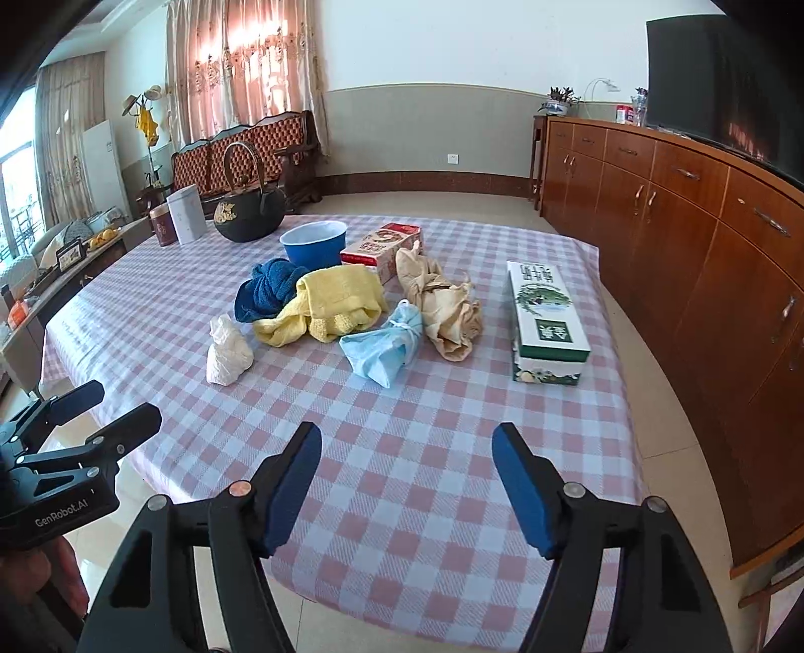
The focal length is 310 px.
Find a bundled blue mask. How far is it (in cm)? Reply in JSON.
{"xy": [378, 352], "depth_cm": 21.1}
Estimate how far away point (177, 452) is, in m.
0.176
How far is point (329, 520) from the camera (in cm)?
14.9
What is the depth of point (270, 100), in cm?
185.6
